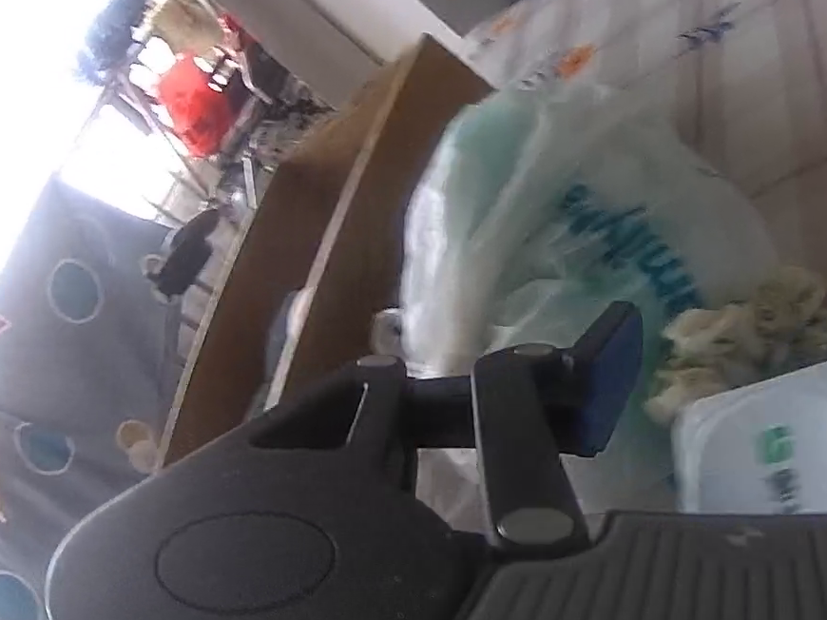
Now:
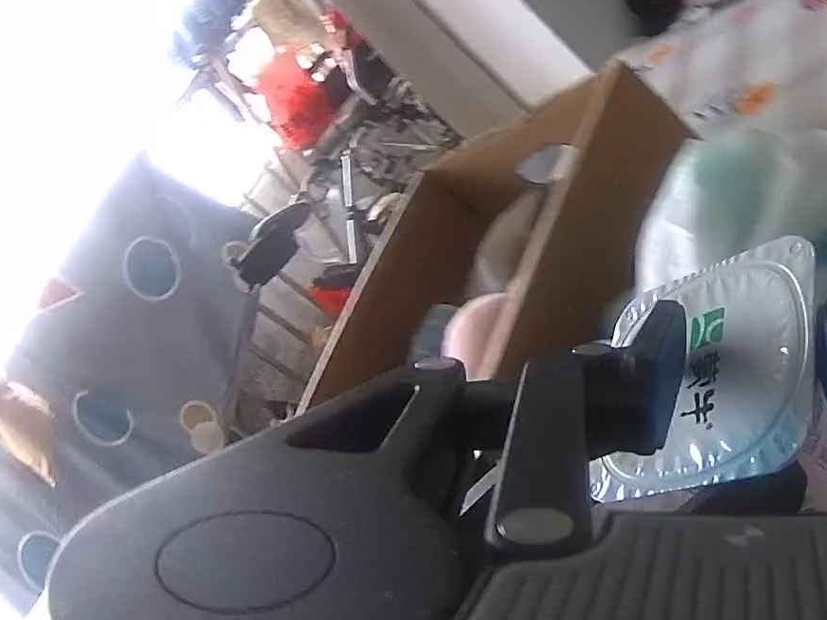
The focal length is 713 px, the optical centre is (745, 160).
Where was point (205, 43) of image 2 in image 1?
[108, 58]
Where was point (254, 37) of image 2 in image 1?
[155, 46]
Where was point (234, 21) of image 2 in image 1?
[135, 32]
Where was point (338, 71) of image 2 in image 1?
[237, 74]
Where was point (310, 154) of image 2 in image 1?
[216, 159]
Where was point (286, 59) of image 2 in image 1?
[185, 65]
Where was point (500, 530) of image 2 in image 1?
on the gripper
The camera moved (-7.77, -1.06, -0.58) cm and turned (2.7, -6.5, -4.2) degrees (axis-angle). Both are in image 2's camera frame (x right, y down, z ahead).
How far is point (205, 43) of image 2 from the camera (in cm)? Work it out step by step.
In image 1: (108, 58)
Lens distortion: too large to triangulate
Depth ≈ 226.7 cm
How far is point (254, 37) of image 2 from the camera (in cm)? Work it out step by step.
In image 1: (155, 46)
Lens distortion: too large to triangulate
Depth ≈ 264.0 cm
